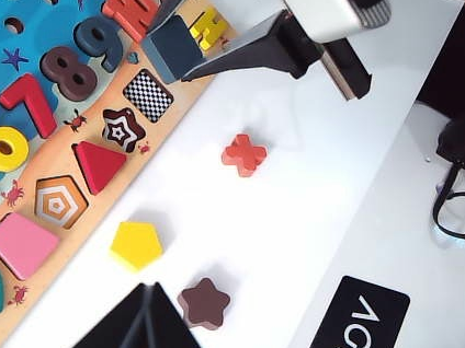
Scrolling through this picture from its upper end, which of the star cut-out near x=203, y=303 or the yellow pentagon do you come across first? The yellow pentagon.
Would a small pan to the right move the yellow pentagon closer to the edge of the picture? Yes.
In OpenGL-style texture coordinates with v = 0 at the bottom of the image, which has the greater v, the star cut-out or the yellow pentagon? The yellow pentagon.
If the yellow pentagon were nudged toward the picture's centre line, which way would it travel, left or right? Right.
